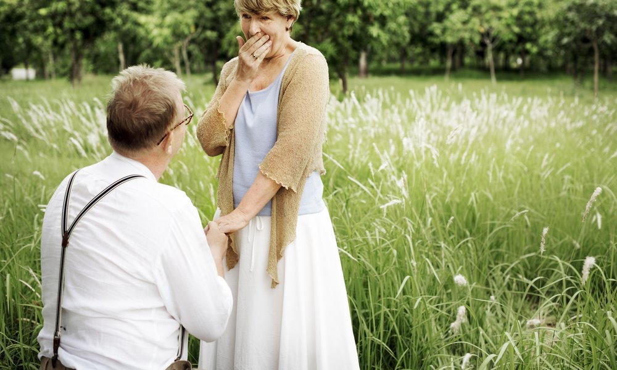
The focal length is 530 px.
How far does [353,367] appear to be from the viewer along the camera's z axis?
2.31 m

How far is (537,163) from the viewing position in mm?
5113

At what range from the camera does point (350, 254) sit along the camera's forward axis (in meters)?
2.91

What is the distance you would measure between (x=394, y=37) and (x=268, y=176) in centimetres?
2035

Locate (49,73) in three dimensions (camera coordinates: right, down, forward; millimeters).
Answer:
(-28347, -12235, 57938)

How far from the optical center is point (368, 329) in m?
2.79

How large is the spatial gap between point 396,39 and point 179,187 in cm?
2029

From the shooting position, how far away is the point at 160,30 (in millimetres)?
14922

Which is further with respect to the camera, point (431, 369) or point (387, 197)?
point (387, 197)

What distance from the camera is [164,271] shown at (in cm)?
159

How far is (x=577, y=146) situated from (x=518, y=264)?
243 cm

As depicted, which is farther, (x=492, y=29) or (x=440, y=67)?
(x=440, y=67)

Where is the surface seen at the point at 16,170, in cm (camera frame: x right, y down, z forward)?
(-287, -14, 520)

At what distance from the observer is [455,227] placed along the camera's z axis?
402 centimetres

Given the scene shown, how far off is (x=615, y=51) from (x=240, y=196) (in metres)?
25.9

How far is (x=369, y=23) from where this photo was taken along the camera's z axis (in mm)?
11500

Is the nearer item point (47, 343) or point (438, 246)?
point (47, 343)

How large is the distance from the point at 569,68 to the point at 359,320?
3854 centimetres

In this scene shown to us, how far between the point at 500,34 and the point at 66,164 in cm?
2937

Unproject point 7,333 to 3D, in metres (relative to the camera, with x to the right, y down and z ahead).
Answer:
(-1.61, 0.79, 2.84)

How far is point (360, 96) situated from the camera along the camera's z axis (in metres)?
5.79

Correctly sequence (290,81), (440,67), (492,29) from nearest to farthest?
(290,81)
(492,29)
(440,67)

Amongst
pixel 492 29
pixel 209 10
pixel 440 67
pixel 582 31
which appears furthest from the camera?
pixel 440 67
